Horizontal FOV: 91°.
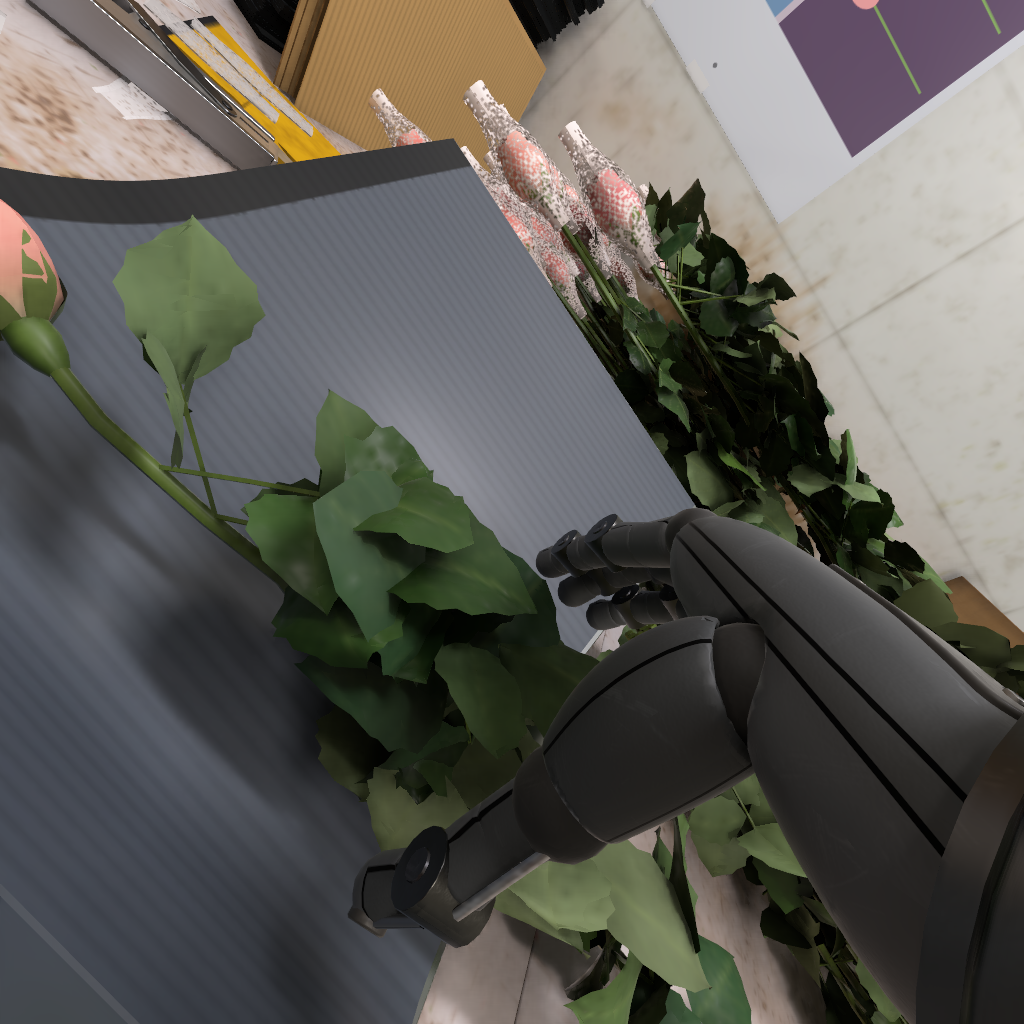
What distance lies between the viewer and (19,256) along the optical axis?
0.114 m

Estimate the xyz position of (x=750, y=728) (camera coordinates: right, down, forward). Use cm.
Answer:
(3.2, 2.9, 6.7)

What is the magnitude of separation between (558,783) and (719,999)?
19.8 cm

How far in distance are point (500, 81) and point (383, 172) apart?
466 millimetres

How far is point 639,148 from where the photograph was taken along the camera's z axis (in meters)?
0.684

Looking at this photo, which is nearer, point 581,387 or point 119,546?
point 119,546

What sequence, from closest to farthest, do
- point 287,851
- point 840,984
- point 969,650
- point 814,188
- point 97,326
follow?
point 287,851 < point 97,326 < point 969,650 < point 840,984 < point 814,188

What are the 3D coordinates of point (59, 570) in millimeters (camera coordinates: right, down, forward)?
(-116, 15, 128)

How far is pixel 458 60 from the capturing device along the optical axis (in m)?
0.531

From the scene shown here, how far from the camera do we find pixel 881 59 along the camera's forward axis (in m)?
0.585

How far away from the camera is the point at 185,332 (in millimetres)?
117

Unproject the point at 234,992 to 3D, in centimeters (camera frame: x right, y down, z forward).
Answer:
(-5.2, 9.1, 9.5)

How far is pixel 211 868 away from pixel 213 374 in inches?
6.51

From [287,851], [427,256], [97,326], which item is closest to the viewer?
[287,851]

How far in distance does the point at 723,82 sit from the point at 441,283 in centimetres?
62.3

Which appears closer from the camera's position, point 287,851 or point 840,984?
point 287,851

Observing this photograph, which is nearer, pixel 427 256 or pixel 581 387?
pixel 427 256

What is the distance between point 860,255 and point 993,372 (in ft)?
0.762

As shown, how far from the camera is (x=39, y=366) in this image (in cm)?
12.0

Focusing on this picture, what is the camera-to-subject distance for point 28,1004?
0.198 ft

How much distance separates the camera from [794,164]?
2.103 ft

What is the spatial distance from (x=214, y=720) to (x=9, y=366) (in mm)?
116

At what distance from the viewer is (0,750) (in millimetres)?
86
